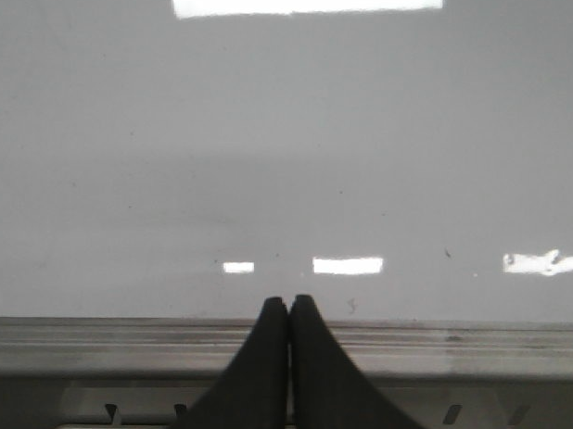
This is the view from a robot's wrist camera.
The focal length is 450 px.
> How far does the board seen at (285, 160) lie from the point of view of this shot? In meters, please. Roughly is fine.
It's about 0.17 m away.
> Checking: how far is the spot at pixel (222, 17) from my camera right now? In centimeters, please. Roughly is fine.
17 cm, roughly.
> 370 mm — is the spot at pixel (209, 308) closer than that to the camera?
Yes
